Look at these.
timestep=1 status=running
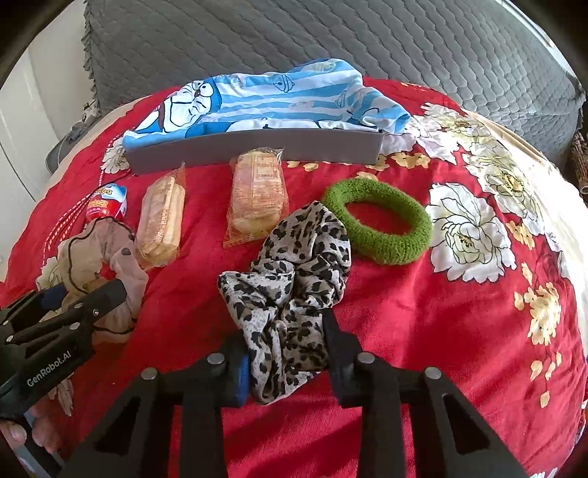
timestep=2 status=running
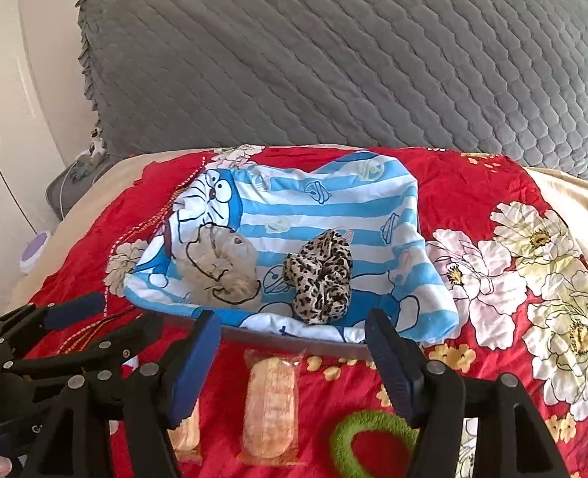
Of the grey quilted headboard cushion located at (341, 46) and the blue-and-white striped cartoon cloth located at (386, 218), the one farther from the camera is the grey quilted headboard cushion.
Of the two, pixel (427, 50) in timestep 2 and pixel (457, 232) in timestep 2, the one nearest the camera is pixel (457, 232) in timestep 2.
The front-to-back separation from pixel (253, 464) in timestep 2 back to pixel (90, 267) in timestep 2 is 0.17m.
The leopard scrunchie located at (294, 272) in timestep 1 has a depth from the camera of 0.12m.
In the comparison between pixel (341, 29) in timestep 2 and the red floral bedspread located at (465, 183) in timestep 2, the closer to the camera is the red floral bedspread located at (465, 183) in timestep 2.
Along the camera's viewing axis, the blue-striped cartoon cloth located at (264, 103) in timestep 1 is 0.29m out.
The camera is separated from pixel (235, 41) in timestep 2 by 0.45m.
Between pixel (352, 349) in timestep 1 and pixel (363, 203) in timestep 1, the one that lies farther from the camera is pixel (363, 203) in timestep 1.
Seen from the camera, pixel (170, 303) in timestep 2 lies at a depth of 0.24m.
